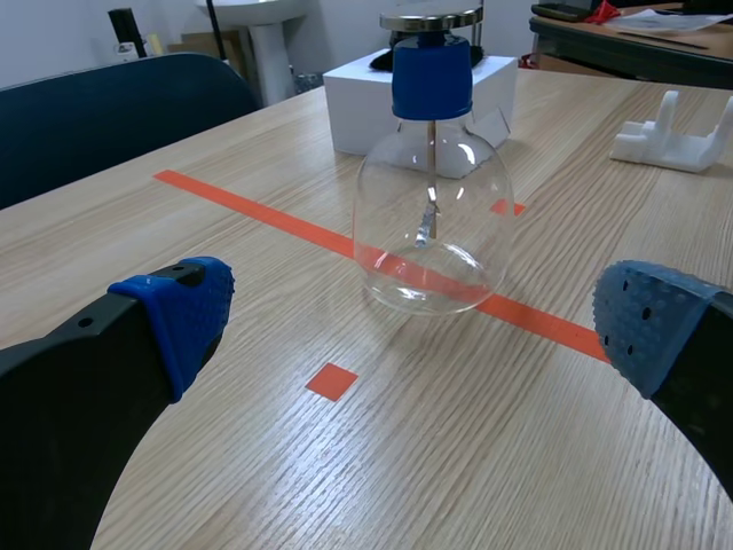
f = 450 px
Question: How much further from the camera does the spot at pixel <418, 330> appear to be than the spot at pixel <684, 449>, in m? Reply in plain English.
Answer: The camera's distance to the spot at pixel <418, 330> is greater than its distance to the spot at pixel <684, 449> by 0.066 m.

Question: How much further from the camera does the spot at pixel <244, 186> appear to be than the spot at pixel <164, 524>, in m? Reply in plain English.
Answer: The camera's distance to the spot at pixel <244, 186> is greater than its distance to the spot at pixel <164, 524> by 0.242 m.

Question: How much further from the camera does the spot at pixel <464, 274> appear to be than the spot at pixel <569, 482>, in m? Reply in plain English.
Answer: The camera's distance to the spot at pixel <464, 274> is greater than its distance to the spot at pixel <569, 482> by 0.052 m.

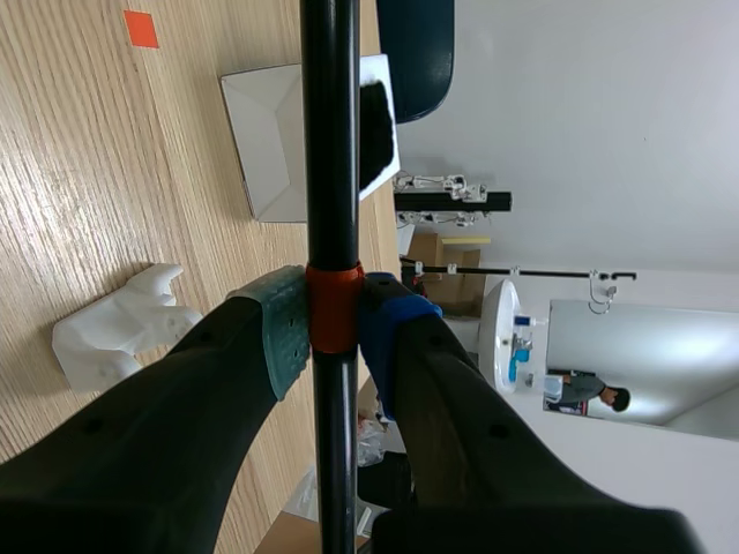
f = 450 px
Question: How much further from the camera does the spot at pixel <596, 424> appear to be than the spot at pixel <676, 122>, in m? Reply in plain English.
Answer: The camera's distance to the spot at pixel <596, 424> is greater than its distance to the spot at pixel <676, 122> by 0.668 m.

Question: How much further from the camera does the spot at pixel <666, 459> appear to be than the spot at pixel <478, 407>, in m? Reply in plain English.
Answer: The camera's distance to the spot at pixel <666, 459> is greater than its distance to the spot at pixel <478, 407> by 2.049 m.

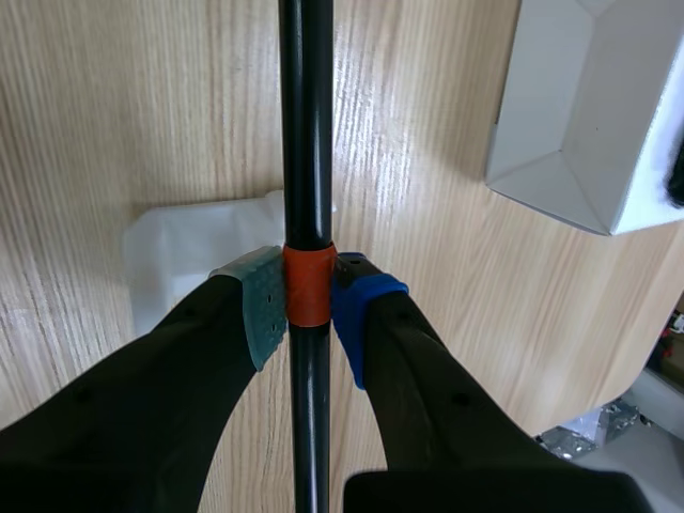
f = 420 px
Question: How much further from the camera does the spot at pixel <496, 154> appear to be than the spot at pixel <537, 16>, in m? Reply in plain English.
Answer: The camera's distance to the spot at pixel <496, 154> is greater than its distance to the spot at pixel <537, 16> by 0.035 m.

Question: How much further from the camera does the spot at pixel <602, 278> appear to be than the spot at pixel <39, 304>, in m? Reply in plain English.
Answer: The camera's distance to the spot at pixel <602, 278> is greater than its distance to the spot at pixel <39, 304> by 0.182 m.

